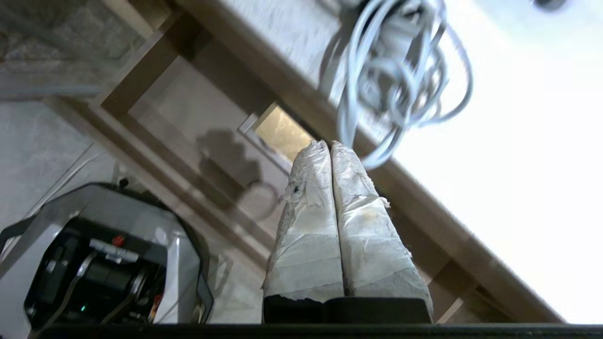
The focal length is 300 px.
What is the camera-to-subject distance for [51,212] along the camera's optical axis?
0.775 m

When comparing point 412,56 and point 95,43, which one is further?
point 95,43

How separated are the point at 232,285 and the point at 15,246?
60.1cm

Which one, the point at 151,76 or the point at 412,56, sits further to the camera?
the point at 151,76

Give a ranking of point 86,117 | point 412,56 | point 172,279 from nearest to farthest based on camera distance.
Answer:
point 412,56 < point 86,117 < point 172,279

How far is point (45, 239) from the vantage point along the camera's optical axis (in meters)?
0.774

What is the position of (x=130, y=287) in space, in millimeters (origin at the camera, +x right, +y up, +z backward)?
(-483, -329, -851)

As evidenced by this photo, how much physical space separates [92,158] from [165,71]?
424 millimetres

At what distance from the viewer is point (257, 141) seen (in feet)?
2.593

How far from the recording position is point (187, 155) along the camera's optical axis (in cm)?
82.1

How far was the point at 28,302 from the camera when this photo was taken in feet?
2.568

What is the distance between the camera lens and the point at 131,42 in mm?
947

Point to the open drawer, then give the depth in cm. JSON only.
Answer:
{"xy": [189, 122], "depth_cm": 79.6}

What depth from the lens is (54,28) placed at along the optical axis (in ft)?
3.000

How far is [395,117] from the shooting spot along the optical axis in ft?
0.803

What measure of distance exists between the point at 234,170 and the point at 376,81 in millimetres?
616

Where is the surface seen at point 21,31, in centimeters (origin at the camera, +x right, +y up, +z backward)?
(-83.2, 41.1, -90.5)

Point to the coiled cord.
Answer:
(396, 79)

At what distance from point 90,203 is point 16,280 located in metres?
0.256
